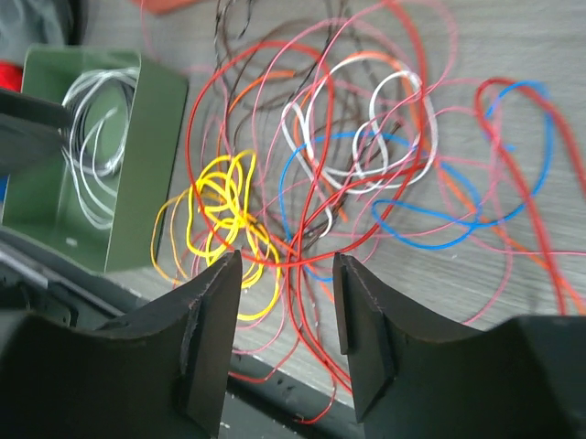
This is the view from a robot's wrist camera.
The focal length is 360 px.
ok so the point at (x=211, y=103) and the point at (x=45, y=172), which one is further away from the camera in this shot the point at (x=45, y=172)
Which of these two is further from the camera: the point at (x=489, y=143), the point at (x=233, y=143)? the point at (x=233, y=143)
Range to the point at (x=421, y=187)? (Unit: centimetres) 25.0cm
